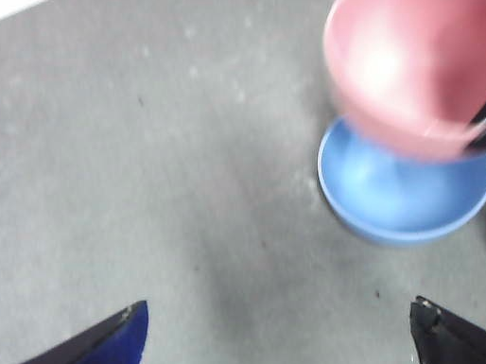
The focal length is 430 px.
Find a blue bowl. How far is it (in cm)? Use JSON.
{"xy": [396, 200], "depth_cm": 43.4}
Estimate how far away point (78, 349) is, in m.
0.097
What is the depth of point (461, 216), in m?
0.357
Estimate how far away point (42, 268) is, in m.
0.472
